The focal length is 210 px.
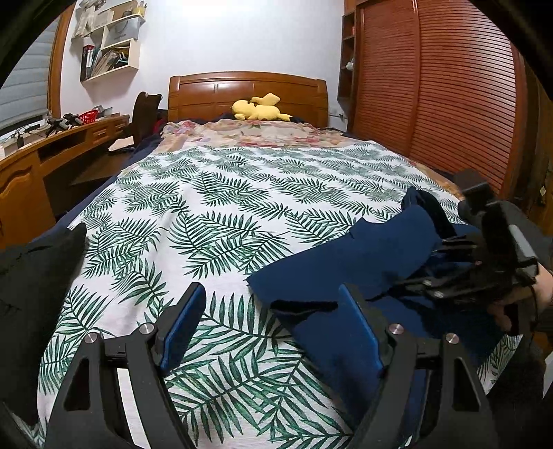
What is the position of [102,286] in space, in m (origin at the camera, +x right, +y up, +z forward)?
(-0.215, -0.069, 0.202)

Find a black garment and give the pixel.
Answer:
(31,283)

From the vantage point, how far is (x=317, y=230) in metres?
0.348

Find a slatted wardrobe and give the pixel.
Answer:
(432,97)

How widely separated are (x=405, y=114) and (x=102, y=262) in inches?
56.31

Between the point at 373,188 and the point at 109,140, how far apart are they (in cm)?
162.9

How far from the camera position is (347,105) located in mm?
1550

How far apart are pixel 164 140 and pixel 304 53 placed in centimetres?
143.5

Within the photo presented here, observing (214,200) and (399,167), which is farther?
(399,167)

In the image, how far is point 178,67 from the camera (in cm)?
122.9

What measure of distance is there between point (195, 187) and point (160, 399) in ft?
1.466

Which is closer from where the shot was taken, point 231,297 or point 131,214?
point 231,297

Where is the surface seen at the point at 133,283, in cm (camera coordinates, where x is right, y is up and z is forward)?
(-15.1, -5.5, 19.3)

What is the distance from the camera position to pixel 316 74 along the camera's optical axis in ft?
4.893

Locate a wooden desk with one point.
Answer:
(41, 162)

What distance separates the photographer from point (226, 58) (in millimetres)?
1289

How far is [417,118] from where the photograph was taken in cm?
83.8

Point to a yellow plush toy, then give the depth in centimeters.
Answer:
(259, 109), 139.4 centimeters

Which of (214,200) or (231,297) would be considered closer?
(231,297)

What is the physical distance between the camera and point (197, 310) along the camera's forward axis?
0.098 metres

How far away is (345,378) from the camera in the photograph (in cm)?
12.2

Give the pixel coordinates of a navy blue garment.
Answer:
[359, 273]
